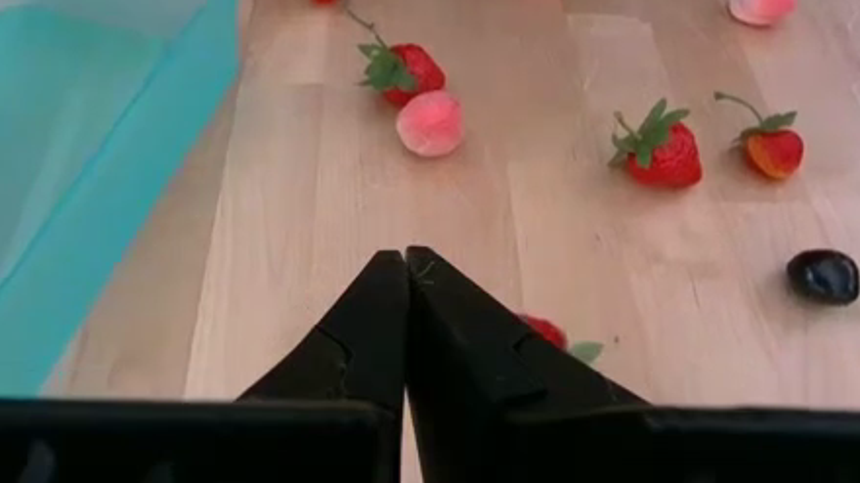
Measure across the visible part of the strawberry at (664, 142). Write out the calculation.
Actual size: about 3.7 cm
Opposite edges: (612, 142), (694, 142)
Size in pixels = 694 - 612 = 82 px
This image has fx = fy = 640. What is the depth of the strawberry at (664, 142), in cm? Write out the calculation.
Depth = focal length * actual size / size in pixels = 640 * 3.7 / 82 = 28.9 cm
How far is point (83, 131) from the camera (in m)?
0.34
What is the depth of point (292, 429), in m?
0.03
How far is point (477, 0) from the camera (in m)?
0.39
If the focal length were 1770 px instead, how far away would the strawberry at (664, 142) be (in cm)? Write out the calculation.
Depth = focal length * actual size / size in pixels = 1770 * 3.7 / 82 = 79.9 cm
